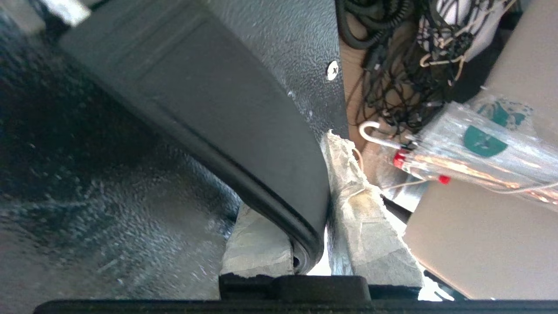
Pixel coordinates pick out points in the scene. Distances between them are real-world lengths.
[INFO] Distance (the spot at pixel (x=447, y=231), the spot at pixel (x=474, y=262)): 99 mm
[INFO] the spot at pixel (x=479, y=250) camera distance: 748 mm
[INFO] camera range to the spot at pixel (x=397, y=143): 807 mm
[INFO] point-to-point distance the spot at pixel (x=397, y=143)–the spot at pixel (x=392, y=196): 306 mm
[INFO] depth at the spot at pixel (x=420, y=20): 672 mm
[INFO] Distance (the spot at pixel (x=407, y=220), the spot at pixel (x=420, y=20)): 626 mm
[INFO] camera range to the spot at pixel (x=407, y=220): 963 mm
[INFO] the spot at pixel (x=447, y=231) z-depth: 816 mm
